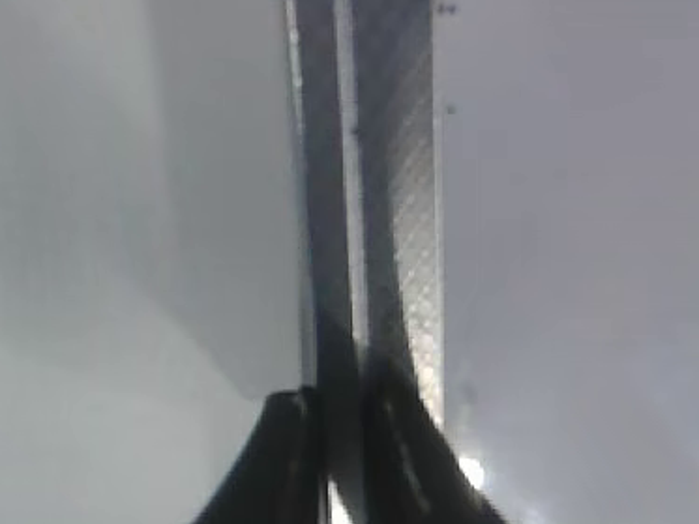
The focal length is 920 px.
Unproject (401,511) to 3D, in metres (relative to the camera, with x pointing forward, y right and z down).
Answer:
(0.090, 0.005, 0.024)

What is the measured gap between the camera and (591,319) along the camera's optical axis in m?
0.159

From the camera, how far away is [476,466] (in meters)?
0.172

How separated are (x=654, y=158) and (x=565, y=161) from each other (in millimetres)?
14

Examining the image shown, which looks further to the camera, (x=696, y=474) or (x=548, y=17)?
(x=696, y=474)

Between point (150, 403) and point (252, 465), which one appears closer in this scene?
point (252, 465)

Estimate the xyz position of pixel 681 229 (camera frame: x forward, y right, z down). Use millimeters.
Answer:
(153, 54, -5)

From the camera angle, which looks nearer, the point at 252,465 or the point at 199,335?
the point at 252,465

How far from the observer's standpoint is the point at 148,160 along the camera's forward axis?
141 mm

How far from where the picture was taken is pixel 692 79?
141mm

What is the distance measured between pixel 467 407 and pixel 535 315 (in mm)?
21

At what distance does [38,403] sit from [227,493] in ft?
0.259

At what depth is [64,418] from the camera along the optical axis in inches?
6.32

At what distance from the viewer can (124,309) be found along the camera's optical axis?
6.00 inches

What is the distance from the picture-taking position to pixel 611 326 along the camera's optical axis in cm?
16.0

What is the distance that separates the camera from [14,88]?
0.443ft

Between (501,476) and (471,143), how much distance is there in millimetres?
67

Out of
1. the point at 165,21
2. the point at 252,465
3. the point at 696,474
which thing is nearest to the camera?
the point at 252,465

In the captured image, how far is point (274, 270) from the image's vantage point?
150 millimetres

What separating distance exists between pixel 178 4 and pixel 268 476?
0.233ft

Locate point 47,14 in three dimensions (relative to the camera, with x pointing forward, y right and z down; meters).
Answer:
(0.130, -0.043, -0.036)

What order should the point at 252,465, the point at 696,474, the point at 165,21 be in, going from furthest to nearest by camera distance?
the point at 696,474
the point at 165,21
the point at 252,465
